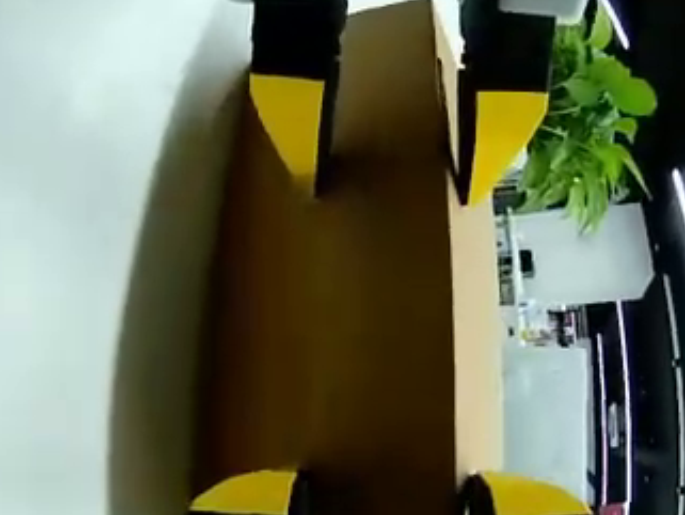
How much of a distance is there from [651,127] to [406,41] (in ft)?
17.942

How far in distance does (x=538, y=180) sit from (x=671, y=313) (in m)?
5.645

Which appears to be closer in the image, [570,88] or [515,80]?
[515,80]

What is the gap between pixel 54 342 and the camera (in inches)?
4.26

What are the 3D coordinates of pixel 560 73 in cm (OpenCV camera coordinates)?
(30.6, -26.6, 55.2)

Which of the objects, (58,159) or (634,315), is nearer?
(58,159)

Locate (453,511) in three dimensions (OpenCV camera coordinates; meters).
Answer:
(0.027, 0.064, 0.098)

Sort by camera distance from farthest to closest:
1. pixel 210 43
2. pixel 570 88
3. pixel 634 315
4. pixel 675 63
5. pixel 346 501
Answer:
pixel 634 315 > pixel 675 63 > pixel 570 88 > pixel 210 43 > pixel 346 501

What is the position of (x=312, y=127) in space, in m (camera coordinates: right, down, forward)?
(-0.010, -0.040, 0.136)

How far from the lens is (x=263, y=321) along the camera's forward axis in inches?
5.65

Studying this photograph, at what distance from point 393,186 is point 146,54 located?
0.108 meters

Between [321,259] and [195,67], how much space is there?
0.107 meters

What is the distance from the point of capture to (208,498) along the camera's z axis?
0.291ft

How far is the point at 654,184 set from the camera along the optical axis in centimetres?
454.3

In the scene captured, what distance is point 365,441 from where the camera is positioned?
0.113 meters

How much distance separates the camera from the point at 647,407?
4.791m

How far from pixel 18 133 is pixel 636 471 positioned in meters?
6.791

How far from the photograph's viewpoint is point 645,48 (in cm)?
364.7

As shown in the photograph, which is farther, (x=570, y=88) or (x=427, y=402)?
(x=570, y=88)

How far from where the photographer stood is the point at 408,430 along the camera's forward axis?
110mm

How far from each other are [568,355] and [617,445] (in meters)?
5.394

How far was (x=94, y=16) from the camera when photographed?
12.4cm

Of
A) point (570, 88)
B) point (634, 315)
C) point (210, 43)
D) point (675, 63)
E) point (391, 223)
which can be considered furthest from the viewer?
point (634, 315)
